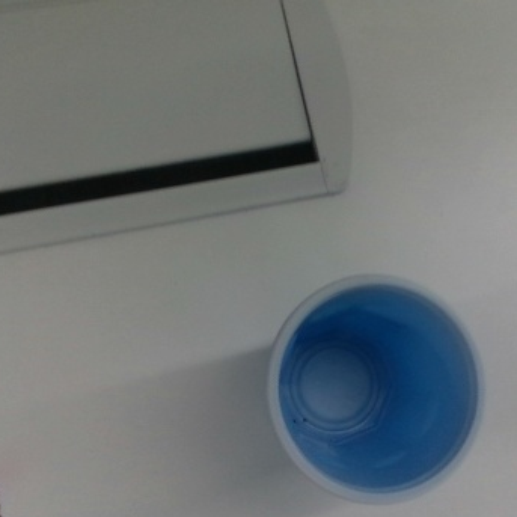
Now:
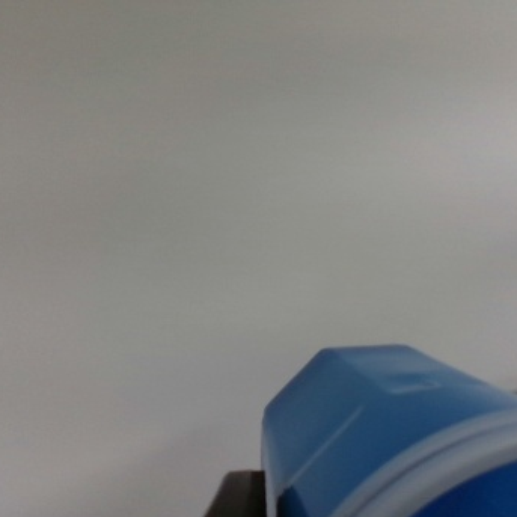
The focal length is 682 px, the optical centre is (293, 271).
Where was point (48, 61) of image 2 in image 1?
out of view
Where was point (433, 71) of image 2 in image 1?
out of view
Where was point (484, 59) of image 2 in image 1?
out of view
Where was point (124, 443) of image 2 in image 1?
[462, 288]
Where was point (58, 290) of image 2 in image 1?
[419, 152]
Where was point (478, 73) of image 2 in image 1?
out of view
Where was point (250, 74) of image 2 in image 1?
out of view
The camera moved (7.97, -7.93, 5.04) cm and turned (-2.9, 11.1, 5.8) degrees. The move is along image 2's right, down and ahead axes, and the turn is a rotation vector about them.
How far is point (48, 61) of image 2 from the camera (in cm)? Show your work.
Same point in image 1: out of view, so can't triangulate
Estimated depth ≈ 26.4 cm
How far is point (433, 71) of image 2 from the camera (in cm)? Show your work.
Same point in image 1: out of view, so can't triangulate
Estimated depth ≈ 30.2 cm
